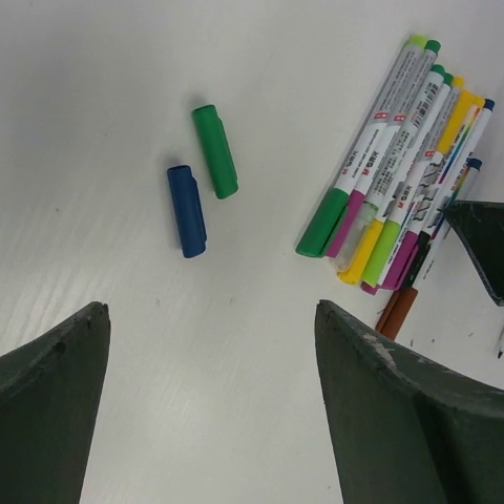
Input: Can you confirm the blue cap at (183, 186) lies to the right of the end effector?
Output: no
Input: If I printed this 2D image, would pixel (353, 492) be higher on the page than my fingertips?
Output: no
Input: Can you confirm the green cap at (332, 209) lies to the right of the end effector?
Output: yes
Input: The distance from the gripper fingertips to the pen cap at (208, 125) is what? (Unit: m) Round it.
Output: about 0.09 m
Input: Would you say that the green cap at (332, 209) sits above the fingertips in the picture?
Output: yes
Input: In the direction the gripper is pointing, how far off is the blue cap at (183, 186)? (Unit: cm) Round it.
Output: about 7 cm
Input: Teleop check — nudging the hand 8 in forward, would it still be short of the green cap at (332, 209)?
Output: no
